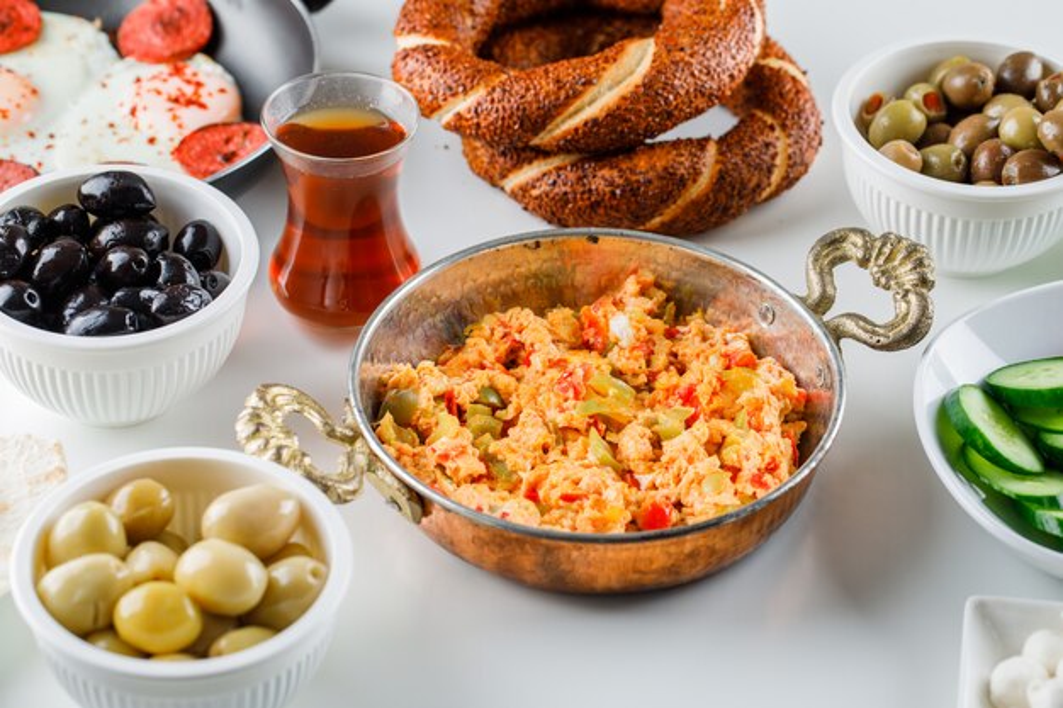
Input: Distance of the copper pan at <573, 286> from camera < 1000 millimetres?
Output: Yep.
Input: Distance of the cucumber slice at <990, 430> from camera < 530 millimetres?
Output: Nope.
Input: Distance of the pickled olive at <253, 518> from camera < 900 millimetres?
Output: Yep.
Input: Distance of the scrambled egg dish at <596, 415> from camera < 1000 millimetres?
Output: Yep.
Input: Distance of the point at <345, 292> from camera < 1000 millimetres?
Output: Yep.
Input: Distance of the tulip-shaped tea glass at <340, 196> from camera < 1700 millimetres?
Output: Yep.
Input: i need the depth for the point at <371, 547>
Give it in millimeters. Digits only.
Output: 720
